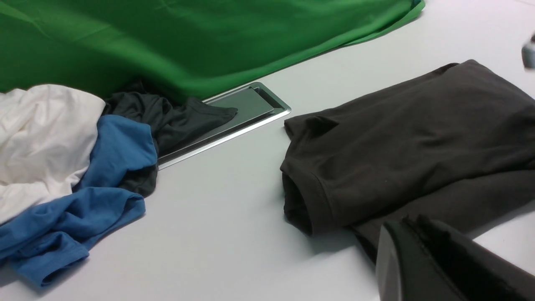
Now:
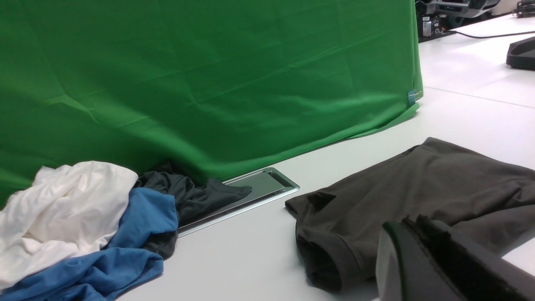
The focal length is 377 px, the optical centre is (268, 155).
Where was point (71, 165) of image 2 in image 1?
[24, 90]
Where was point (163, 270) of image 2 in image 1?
[145, 210]
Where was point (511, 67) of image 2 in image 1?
out of view
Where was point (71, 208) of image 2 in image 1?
[31, 145]
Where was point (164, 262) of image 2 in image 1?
[145, 201]
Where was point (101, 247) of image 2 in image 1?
[73, 186]
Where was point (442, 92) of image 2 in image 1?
out of view
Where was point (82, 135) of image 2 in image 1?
[31, 51]
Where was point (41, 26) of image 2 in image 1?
out of view
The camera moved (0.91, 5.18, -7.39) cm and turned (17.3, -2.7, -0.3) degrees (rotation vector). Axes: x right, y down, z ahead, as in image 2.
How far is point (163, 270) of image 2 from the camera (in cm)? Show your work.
Match in image 1: (145, 210)
Lens distortion: small
Corrected for the turn = (145, 210) rotated by (-17.3, 2.7, 0.3) degrees = (153, 333)
Disparity in y = 333 - 270 = 63 px
Pixels from centre = 333 - 155 = 178 px
Depth = (focal length · move down - pixels from centre · move ahead) / disparity = (377 · 5.18 - 178 · (-7.39)) / 63 = (1952.86 - (-1315.42)) / 63 = 3268.28 / 63 = 51.9 cm
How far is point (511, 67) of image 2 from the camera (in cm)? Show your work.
Match in image 1: out of view, so can't triangulate
Depth by eye ≈ 113.3 cm
